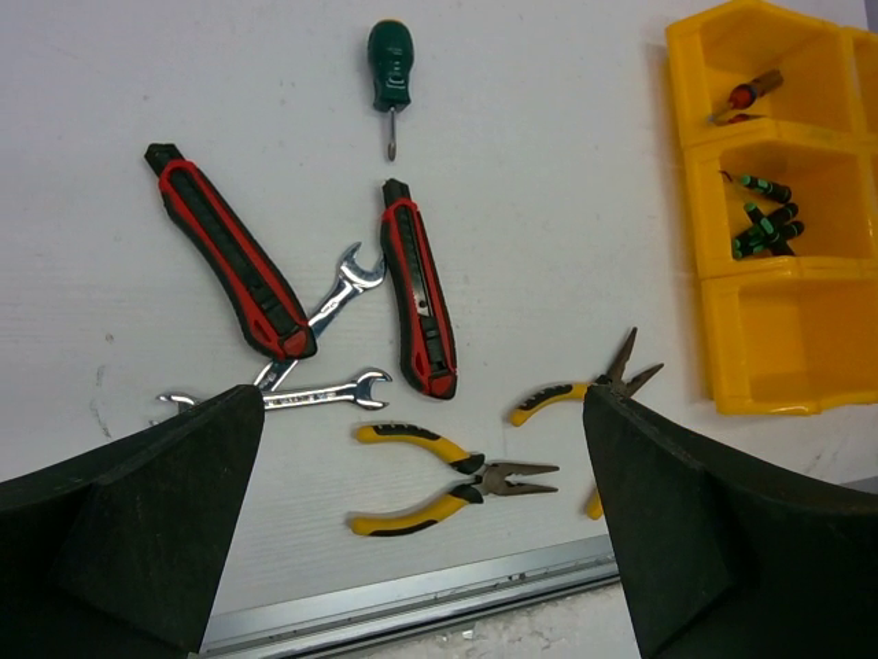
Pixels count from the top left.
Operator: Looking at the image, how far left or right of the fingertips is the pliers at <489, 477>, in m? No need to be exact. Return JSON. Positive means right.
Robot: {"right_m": 0.04}
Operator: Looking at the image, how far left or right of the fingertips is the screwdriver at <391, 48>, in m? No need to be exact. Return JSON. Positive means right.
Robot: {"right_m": -0.03}
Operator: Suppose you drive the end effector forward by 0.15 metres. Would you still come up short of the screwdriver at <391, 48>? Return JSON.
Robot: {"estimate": true}
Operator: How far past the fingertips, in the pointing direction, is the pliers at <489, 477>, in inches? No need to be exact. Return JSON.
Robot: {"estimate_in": 3}
